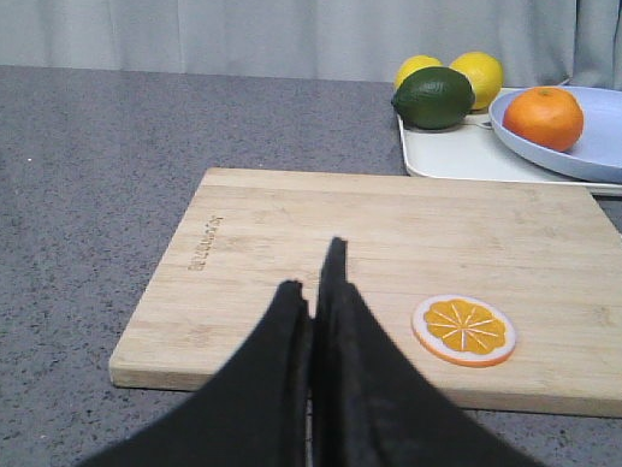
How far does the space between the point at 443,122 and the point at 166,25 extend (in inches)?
15.76

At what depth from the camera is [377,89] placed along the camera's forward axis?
771 mm

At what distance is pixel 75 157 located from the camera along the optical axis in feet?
1.887

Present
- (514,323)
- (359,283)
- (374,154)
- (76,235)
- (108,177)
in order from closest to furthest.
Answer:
(514,323) < (359,283) < (76,235) < (108,177) < (374,154)

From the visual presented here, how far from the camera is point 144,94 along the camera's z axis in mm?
735

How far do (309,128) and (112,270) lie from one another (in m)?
0.304

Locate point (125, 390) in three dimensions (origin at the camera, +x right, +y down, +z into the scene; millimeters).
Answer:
(-100, 84, 330)

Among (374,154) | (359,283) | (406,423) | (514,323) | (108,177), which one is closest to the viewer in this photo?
(406,423)

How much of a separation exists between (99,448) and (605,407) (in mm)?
256

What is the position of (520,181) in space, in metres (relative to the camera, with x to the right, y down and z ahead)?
(0.195, -0.049, 0.545)

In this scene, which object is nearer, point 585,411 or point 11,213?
point 585,411

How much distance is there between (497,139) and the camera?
630 mm

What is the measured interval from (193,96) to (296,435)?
69.8 centimetres

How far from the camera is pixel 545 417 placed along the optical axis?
12.54 inches

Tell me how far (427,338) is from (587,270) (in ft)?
0.466

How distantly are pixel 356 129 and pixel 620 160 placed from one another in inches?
10.66

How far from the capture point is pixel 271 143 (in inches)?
24.06

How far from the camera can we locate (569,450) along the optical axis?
0.986 feet

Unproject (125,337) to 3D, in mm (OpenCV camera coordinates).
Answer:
(-104, 58, 340)

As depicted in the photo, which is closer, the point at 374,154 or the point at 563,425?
the point at 563,425

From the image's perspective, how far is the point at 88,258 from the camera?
1.421 ft

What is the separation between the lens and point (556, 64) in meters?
0.768
